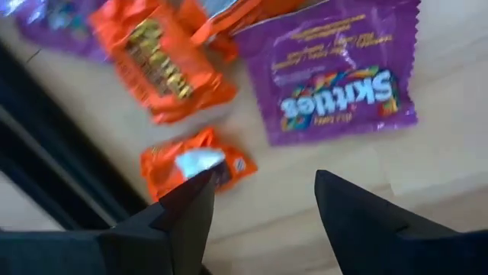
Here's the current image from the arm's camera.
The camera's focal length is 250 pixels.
<question>If the orange-red candy packet seen at x=173, y=160 were stacked directly on top of the purple packet seen at x=328, y=53, which way would the orange-red candy packet seen at x=173, y=160 have to shift sideways in the image: left or right?</question>
<answer>right</answer>
<question>If someone behind the camera can't find the purple packet seen at x=328, y=53, should I say check to the left or right of the orange-red candy packet seen at x=173, y=160?</question>
<answer>right</answer>
